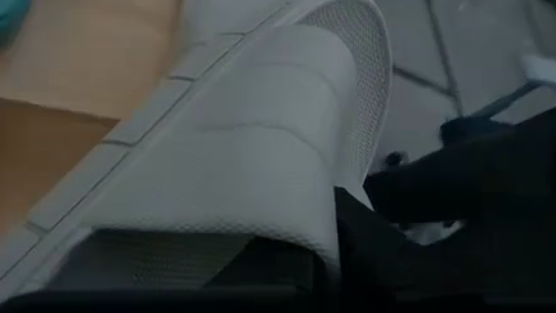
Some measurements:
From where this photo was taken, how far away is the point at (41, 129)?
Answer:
369 millimeters.
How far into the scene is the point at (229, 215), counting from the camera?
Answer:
77 millimeters.
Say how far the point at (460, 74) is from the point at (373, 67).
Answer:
2386 millimeters.
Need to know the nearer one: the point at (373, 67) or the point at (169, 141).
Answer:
The point at (169, 141).
